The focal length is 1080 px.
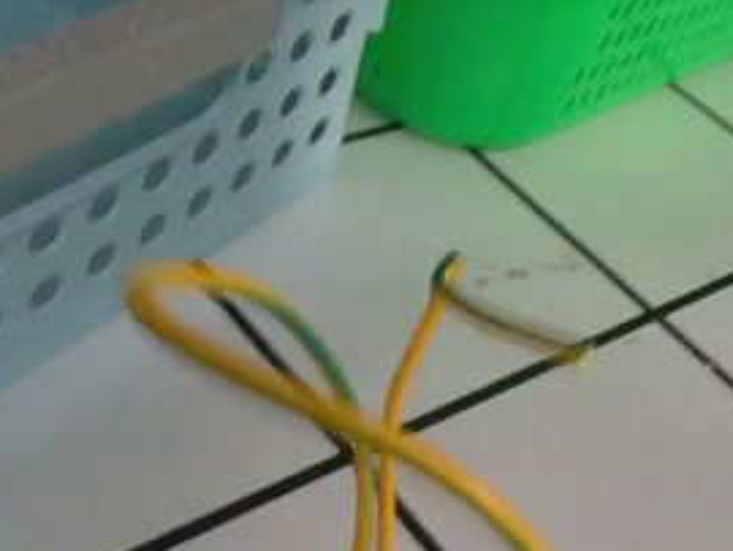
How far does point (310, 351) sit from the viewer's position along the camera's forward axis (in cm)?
25.5

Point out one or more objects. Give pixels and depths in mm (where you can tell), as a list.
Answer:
- blue basket (71, 74): 180 mm
- green basket (557, 23): 284 mm
- cables (376, 441)

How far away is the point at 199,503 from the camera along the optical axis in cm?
22.0

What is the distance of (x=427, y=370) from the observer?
25.7cm

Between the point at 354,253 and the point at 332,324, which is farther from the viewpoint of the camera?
the point at 354,253

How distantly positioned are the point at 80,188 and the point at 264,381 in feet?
0.20

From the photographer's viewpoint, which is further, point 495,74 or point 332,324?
point 495,74

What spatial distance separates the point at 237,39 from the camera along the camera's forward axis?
0.21 meters

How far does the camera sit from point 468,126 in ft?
1.04

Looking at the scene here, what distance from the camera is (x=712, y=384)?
26.8 cm

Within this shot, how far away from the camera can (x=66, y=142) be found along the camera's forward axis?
0.612ft

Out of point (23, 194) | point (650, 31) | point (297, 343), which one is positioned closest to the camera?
point (23, 194)

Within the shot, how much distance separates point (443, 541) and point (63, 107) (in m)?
0.11

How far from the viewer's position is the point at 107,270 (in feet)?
0.79

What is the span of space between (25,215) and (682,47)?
0.23m

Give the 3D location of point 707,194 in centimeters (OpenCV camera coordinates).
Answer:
(10.9, -2.6, 33.4)

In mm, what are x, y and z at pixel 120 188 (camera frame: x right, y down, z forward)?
(-49, -17, 228)

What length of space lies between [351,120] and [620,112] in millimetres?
96
